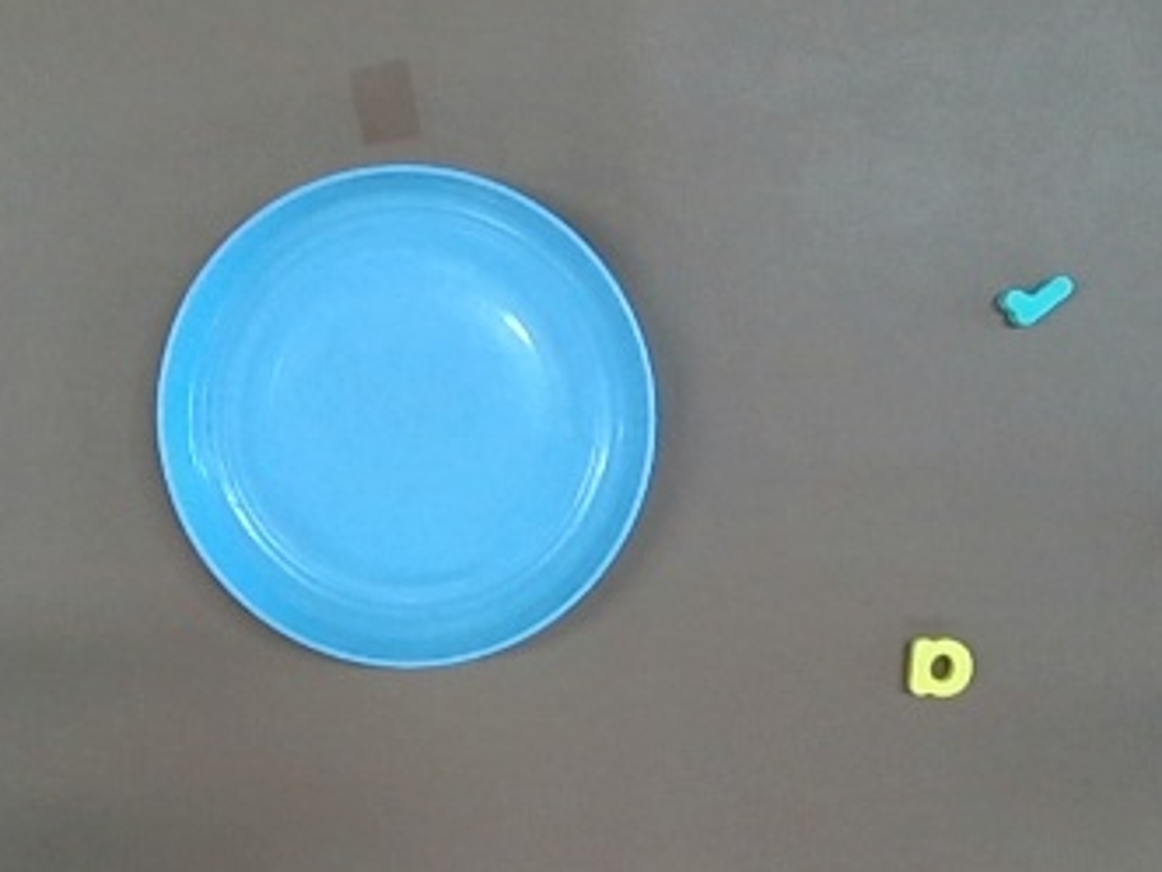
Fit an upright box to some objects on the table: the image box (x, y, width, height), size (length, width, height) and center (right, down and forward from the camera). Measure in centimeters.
1. blue plate: [158, 165, 496, 504], [19.4, 19.2, 1.8], [-7.0, -0.6, 55.1] cm

